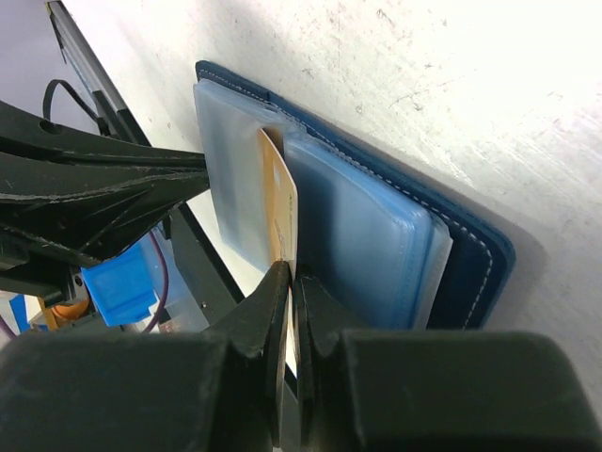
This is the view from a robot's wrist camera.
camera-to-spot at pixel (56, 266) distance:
18.6cm
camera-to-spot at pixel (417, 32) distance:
8.1cm
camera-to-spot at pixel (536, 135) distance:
6.9cm
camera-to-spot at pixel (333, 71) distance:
10.7cm
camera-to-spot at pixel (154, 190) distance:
18.7cm
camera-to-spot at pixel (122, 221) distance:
19.5cm
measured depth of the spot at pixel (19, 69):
55.3cm
